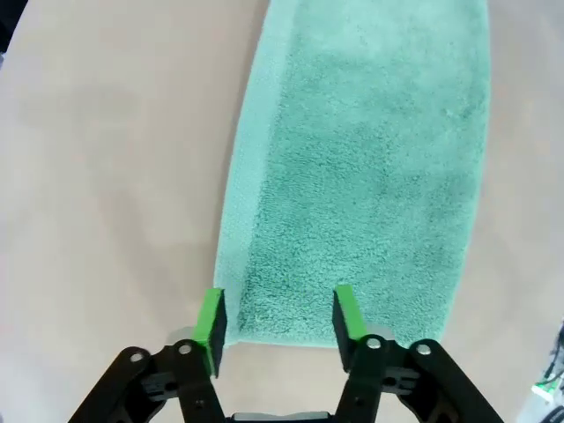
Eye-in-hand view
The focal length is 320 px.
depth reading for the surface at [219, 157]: 17.8 centimeters.
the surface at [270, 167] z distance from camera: 18.1 centimeters.
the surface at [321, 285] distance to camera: 19.4 centimeters.
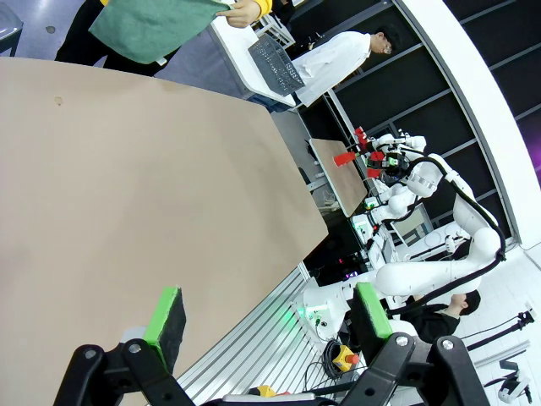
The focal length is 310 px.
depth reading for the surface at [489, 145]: 290.8 centimeters.
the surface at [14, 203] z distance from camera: 30.1 centimeters.
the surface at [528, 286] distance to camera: 223.7 centimeters.
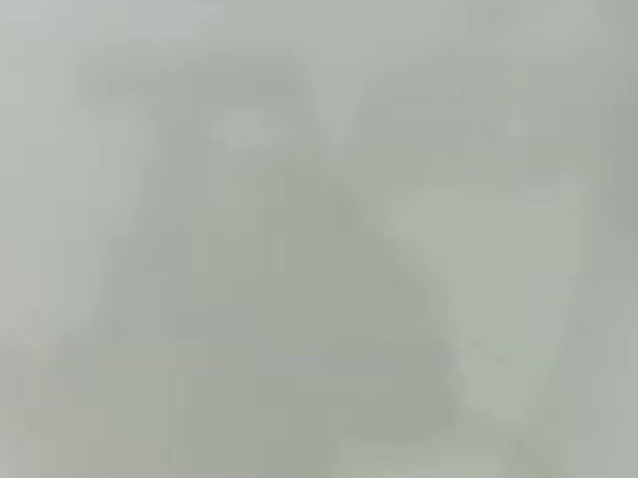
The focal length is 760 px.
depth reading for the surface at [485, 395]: 24.6 centimeters.
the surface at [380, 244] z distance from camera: 25.8 centimeters.
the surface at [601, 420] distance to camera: 24.3 centimeters.
